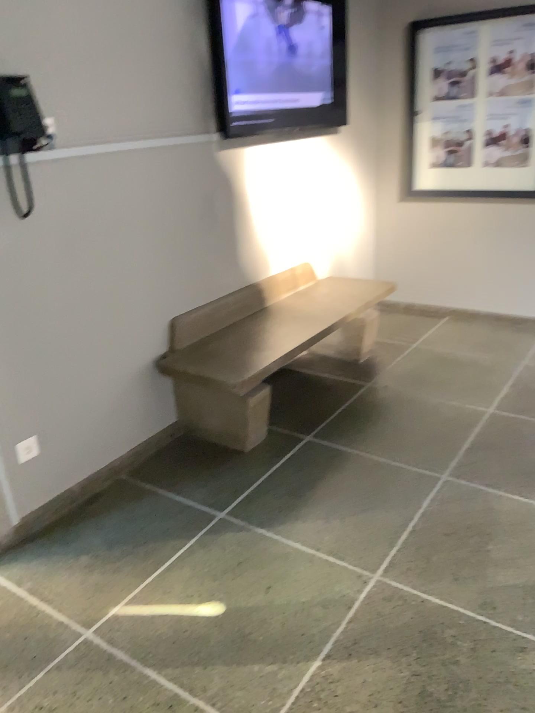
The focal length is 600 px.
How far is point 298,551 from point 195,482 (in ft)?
2.15

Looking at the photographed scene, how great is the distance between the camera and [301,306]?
344cm

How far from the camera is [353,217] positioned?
4.38 metres

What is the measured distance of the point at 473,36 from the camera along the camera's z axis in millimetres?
3750

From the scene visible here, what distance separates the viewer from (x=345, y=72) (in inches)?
157

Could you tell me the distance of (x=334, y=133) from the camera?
3.95 m

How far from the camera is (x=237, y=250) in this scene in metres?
3.30

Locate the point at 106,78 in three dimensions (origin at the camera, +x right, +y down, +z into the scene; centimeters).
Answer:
(-65, -110, 238)

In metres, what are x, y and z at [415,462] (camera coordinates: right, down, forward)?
(0.66, 0.49, 2.70)

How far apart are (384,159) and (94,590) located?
3.49 meters

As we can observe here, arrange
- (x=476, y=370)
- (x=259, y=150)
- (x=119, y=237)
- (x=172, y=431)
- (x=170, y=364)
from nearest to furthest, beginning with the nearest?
(x=119, y=237), (x=170, y=364), (x=172, y=431), (x=259, y=150), (x=476, y=370)

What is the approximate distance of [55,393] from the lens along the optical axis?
244 centimetres

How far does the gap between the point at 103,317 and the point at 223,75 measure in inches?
51.4

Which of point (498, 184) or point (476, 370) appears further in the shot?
point (498, 184)

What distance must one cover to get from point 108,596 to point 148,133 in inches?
74.1

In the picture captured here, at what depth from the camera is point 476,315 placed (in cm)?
438

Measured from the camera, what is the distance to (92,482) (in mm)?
2656

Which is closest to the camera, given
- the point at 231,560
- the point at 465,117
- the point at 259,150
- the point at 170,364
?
the point at 231,560

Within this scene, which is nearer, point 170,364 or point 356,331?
point 170,364

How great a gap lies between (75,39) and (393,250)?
2.89 meters

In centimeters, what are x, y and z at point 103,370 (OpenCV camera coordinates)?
(-73, 7, 263)

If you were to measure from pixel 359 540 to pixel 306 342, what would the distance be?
107cm

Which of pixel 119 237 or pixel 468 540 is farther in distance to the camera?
pixel 119 237
